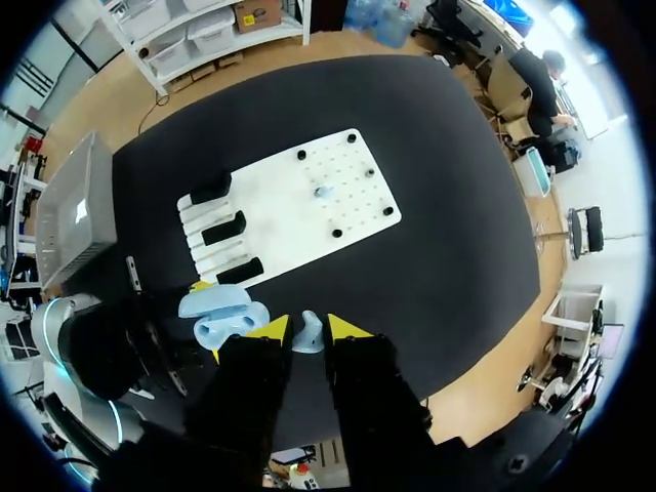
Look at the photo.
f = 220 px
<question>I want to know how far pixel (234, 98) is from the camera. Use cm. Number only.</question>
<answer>30.2</answer>
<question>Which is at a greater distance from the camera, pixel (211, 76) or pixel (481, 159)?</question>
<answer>pixel (211, 76)</answer>
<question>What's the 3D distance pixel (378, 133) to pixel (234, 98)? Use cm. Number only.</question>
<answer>25.5</answer>
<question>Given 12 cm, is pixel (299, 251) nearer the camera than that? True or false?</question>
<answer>False</answer>
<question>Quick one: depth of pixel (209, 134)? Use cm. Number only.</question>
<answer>29.4</answer>
